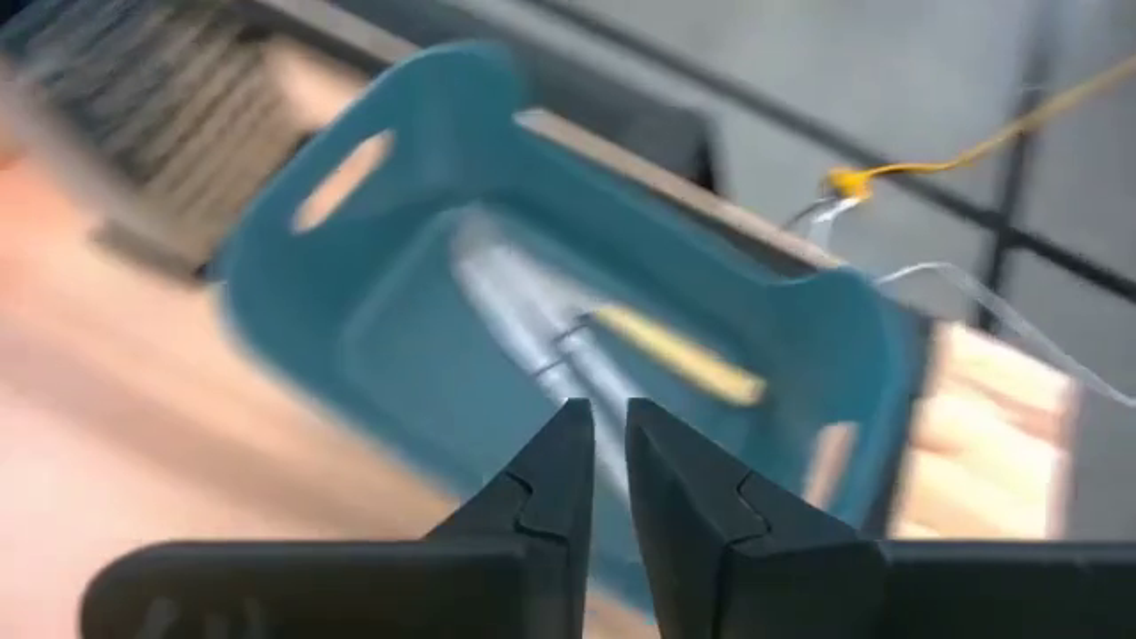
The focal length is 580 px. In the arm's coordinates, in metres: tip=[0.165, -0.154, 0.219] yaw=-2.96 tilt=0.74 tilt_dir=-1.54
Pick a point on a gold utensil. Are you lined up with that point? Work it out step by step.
Gold utensil: at (675, 355)
Going straight down, the gripper lands at: (529, 502)
Offset right in the picture: about 0.088 m
Offset up in the picture: about 0.088 m
Picture right, in the arm's axes = (cos(yaw), sin(yaw)) = (cos(-2.96), sin(-2.96)) = (-0.984, -0.181)
Picture up, in the arm's axes = (-sin(yaw), cos(yaw)) = (0.181, -0.984)
Move = offset right * picture right + offset up * picture up = 0.088 * (-0.984, -0.181) + 0.088 * (0.181, -0.984) = (-0.071, -0.103) m
Target = tip + move = (0.165, -0.154) + (-0.071, -0.103) = (0.094, -0.257) m
Distance to move = sqrt((-0.071)^2 + (-0.103)^2) = 0.125 m
Lined up (within 0.02 m)? 0.125 >= 0.02, so no
